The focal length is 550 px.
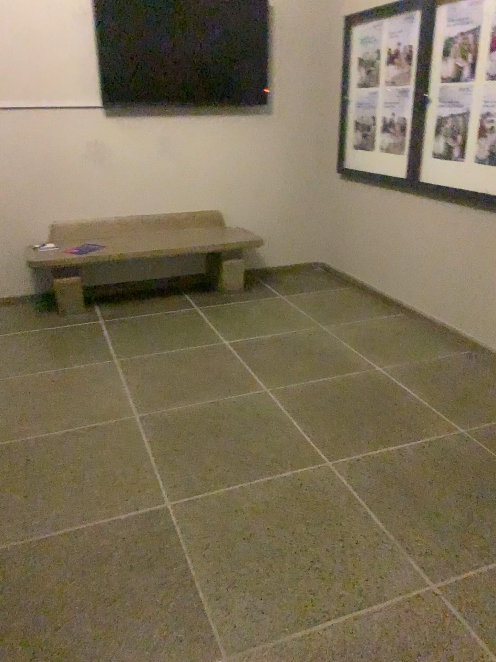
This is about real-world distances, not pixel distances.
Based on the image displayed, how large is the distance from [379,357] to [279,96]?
236 cm

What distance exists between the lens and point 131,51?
385 centimetres

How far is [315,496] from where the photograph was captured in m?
2.13

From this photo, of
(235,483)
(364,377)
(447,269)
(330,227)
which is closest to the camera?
(235,483)

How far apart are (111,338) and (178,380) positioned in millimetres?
785

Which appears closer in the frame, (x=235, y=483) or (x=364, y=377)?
(x=235, y=483)

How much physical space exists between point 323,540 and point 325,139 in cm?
358

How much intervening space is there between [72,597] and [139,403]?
3.91 ft

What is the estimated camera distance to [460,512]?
6.69ft

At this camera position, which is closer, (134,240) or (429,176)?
(429,176)

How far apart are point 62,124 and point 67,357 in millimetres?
1743

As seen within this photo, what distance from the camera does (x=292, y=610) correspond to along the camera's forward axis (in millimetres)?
1650

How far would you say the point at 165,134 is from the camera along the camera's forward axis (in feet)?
13.8

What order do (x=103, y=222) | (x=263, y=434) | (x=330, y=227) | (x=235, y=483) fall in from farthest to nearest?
(x=330, y=227), (x=103, y=222), (x=263, y=434), (x=235, y=483)

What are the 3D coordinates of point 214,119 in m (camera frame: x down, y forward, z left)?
(-1.60, 4.28, 0.25)

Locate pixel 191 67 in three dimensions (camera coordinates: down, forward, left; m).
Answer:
(-1.88, 4.03, 0.41)

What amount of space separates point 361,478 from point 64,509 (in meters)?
1.17

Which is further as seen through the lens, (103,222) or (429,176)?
(103,222)

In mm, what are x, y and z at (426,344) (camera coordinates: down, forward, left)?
(128, 3477, -1139)

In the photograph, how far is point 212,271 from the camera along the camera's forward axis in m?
4.50

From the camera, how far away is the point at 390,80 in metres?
3.75

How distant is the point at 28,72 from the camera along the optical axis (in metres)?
3.74

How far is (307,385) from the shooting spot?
118 inches
